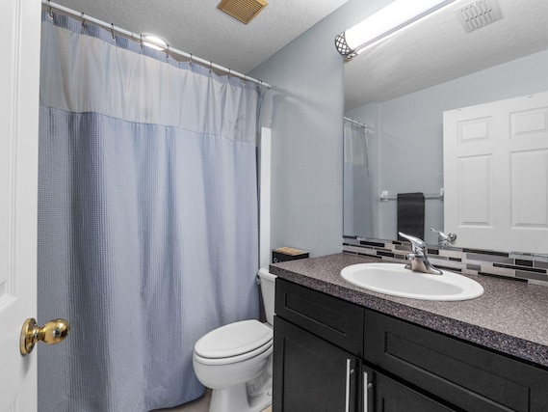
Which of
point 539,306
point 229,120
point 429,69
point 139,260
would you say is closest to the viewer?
point 539,306

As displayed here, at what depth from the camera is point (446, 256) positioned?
115 cm

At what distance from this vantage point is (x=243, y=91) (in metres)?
1.89

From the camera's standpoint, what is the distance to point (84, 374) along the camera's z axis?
1346mm

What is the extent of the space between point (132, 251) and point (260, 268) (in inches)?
32.8

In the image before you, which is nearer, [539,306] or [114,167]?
[539,306]

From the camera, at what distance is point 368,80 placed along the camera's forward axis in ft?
4.81

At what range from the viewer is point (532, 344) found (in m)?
0.54

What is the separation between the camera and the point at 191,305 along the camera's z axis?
1612 millimetres

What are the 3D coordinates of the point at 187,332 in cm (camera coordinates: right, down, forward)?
(-51, 74, 159)

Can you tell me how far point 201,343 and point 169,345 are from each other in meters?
0.25

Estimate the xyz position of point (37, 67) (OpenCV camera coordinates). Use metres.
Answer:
(-0.50, -0.29, 0.58)

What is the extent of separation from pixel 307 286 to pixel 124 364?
3.63 ft

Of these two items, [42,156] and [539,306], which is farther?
[42,156]

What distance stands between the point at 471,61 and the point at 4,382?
1.67m

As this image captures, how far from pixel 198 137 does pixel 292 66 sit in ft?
2.70

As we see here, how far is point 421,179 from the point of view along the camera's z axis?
126 centimetres

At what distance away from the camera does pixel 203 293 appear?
167 cm

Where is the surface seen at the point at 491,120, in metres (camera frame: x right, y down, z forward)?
(0.87, -0.34, 1.04)

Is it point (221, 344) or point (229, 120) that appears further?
point (229, 120)

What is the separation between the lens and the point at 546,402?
21.1 inches

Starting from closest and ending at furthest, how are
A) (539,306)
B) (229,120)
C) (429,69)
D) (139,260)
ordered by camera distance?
(539,306)
(429,69)
(139,260)
(229,120)

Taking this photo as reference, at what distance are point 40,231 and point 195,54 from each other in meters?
1.57
